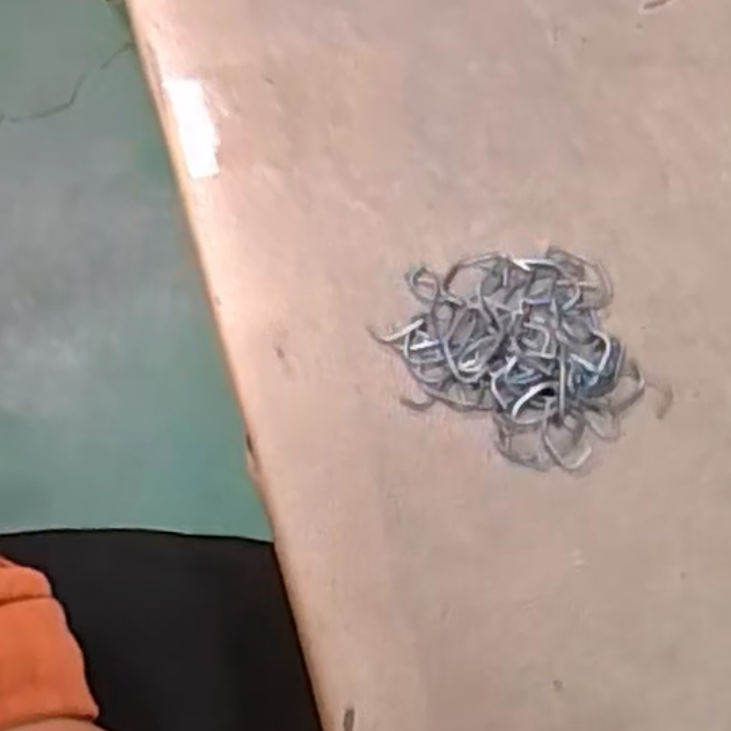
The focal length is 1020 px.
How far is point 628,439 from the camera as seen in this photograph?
0.346 meters

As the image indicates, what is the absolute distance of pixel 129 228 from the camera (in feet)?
4.243

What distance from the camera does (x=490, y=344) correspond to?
1.171 ft

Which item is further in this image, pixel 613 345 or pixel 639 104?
pixel 639 104

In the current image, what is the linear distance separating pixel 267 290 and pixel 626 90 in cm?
16.9

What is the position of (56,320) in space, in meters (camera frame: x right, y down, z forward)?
(-0.377, -0.052, 1.292)

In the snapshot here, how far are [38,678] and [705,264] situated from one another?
0.269 metres

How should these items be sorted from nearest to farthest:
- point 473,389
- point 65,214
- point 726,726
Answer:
point 726,726
point 473,389
point 65,214

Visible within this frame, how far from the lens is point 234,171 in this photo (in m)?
0.388

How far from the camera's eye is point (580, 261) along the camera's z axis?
37.2cm

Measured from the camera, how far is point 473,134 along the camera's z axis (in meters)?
0.400

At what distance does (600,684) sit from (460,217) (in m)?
0.177

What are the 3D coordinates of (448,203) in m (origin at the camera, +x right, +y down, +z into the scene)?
(0.032, -0.060, 0.386)

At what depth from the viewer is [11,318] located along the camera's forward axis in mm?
1301

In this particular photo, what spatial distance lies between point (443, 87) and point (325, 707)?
24.1 centimetres

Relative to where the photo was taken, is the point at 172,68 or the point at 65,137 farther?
the point at 65,137

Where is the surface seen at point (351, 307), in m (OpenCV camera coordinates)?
(-0.005, -0.020, 0.370)

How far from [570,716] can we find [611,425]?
10.1 centimetres

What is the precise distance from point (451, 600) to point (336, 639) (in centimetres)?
3.8

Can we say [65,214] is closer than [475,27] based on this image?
No

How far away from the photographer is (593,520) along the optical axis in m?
0.332

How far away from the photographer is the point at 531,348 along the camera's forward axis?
0.355 m

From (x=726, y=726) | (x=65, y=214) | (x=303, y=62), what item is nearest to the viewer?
(x=726, y=726)
